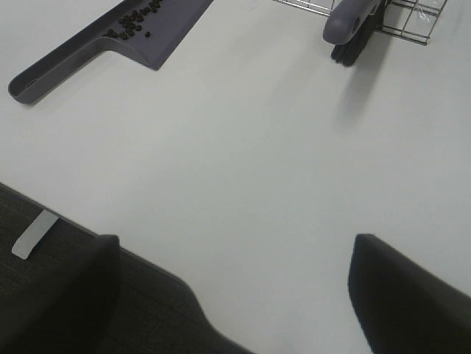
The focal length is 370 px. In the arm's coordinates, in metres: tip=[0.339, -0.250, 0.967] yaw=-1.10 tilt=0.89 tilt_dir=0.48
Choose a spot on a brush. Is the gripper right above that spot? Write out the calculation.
Brush: at (351, 25)
Where the gripper would land: (230, 333)
Gap right in the image ≈ 0.113 m
Gap up in the image ≈ 0.257 m
Image right, in the arm's axes = (cos(yaw), sin(yaw)) = (cos(-1.10), sin(-1.10)) = (0.454, -0.891)
Image up, in the arm's axes = (-sin(yaw), cos(yaw)) = (0.891, 0.454)
Move = gap right * image right + gap up * image up = 0.113 * (0.454, -0.891) + 0.257 * (0.891, 0.454) = (0.280, 0.016) m
Goal = tip + move = (0.339, -0.250) + (0.280, 0.016) = (0.619, -0.234) m
Distance to move = sqrt(0.280^2 + 0.016^2) = 0.280 m
Lined up (within 0.02 m)? 0.280 >= 0.02, so no
